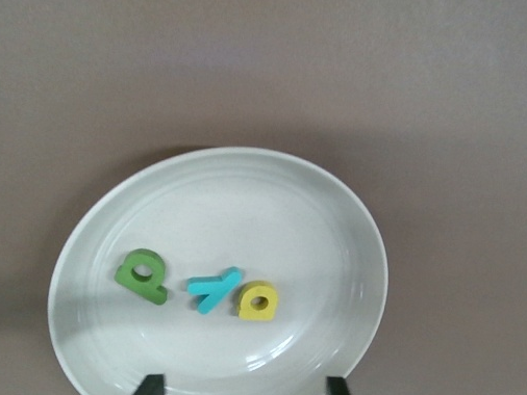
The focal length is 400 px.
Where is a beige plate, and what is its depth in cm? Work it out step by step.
Position in the image: (303, 217)
Edges: (53, 348), (381, 239)
Apparent size = sqrt((381 - 53)^2 + (348 - 239)^2) = 346 px
Real size ≈ 19.3 cm
Depth = focal length * real size / apparent size = 400 * 19.3 / 346 = 22.3 cm
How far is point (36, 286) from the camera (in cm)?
22.6
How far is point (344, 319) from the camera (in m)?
0.276
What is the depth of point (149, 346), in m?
0.254
